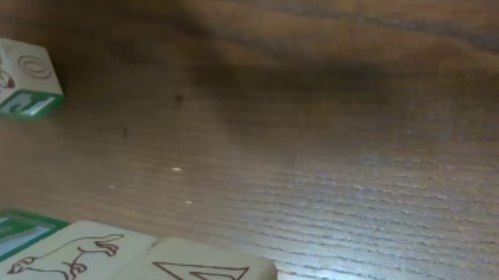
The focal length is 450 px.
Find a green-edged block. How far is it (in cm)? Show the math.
Location: (27, 104)
Endpoints: (1, 102), (58, 106)
Span in the image = √((58 − 1)² + (106 − 102)²) = 57 px
Physical span ≈ 2.9 cm
Depth = focal length × physical span / span in the image = 450 × 2.9 / 57 = 22.9 cm
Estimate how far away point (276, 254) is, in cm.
20.9
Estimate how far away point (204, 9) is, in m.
0.213
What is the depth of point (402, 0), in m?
0.176
